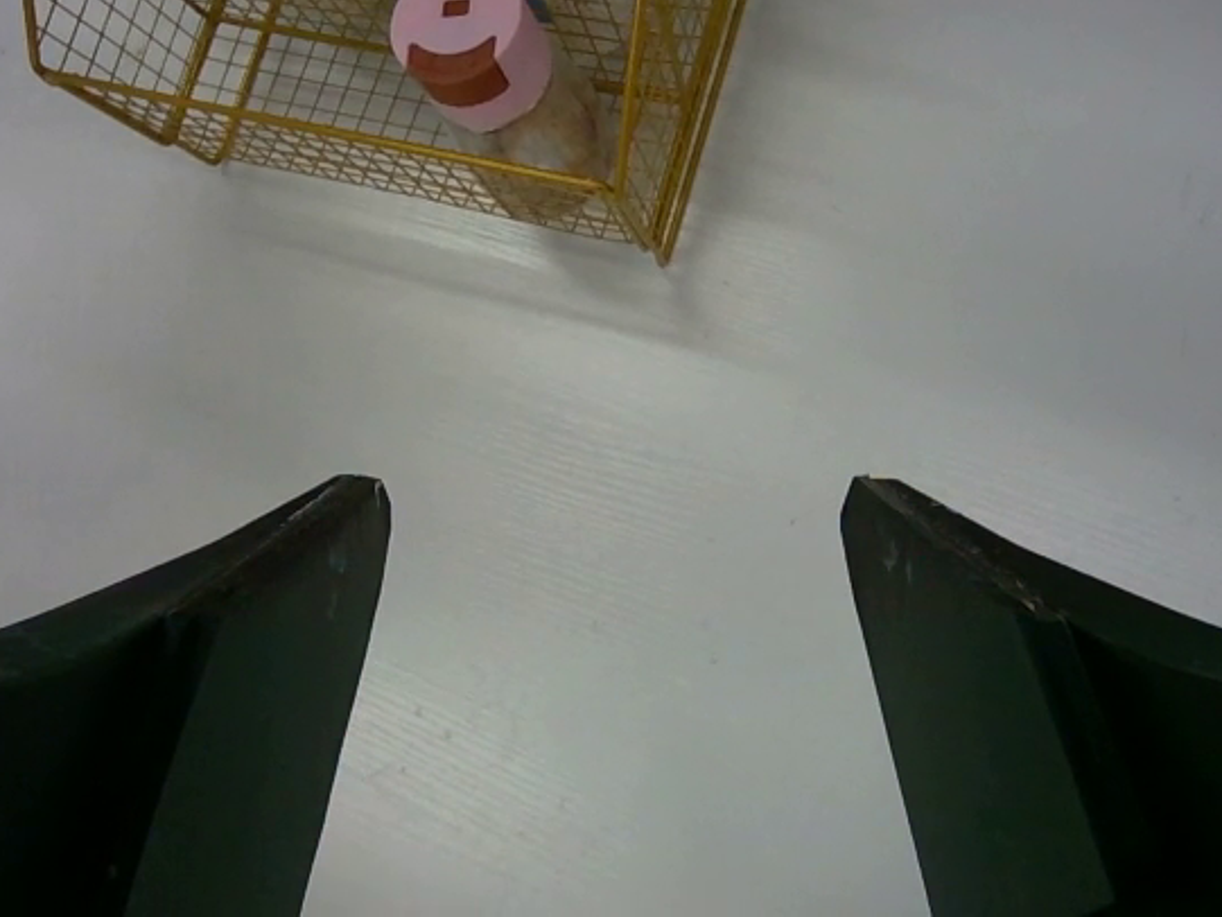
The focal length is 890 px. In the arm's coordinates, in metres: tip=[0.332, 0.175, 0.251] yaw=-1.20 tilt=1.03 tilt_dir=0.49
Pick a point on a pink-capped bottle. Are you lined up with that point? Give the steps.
Pink-capped bottle: at (470, 41)
Spot straight below the gripper: (736, 509)
Gap right in the image ≈ -0.069 m
Gap up in the image ≈ 0.149 m
Image right, in the arm's axes = (cos(yaw), sin(yaw)) = (cos(-1.20), sin(-1.20)) = (0.362, -0.932)
Image up, in the arm's axes = (-sin(yaw), cos(yaw)) = (0.932, 0.362)
Move = gap right × image right + gap up × image up = -0.069 × (0.362, -0.932) + 0.149 × (0.932, 0.362) = (0.114, 0.118) m
New position = tip + move = (0.332, 0.175) + (0.114, 0.118) = (0.446, 0.293) m
Length of the move = √(0.114² + 0.118²) = 0.164 m
Lined up (within 0.02 m)? 0.164 ≥ 0.02, so no
